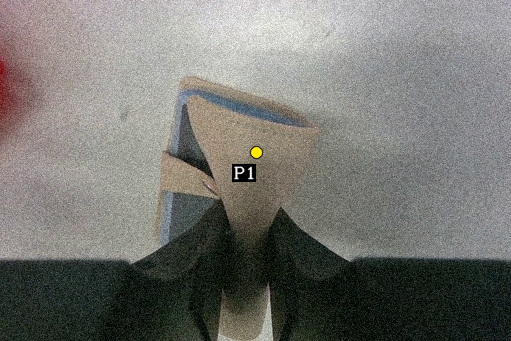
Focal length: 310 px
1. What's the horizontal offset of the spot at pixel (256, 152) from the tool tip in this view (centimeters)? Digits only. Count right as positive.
0.5
